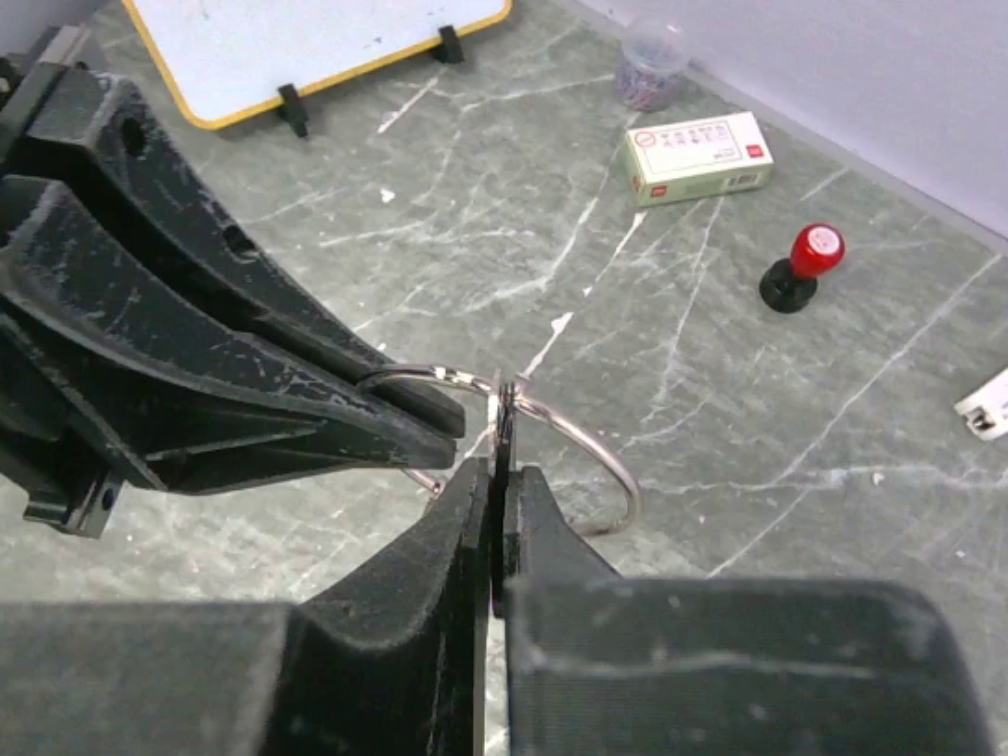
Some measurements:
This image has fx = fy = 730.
**Question:** Which way must the camera pan, right or left, for the red-and-black stamp to arrive at the middle of the frame?
**Answer:** right

**Question:** Would the red-and-black stamp be cut away before the middle if you cropped the photo bit by bit from its right side?
**Answer:** yes

